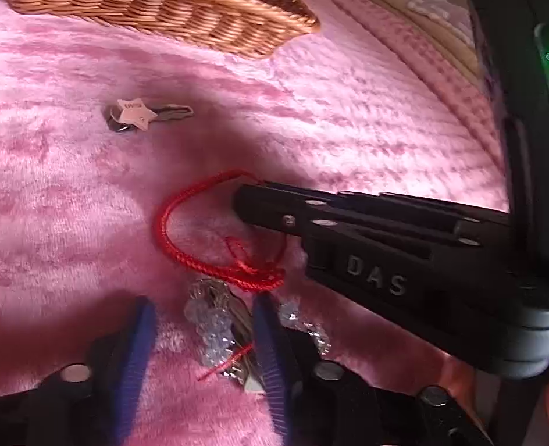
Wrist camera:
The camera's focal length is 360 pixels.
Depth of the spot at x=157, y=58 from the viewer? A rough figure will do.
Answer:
Approximately 23 cm
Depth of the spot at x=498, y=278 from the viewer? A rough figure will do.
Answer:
Approximately 7 cm
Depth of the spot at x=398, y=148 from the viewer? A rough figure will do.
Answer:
Approximately 34 cm
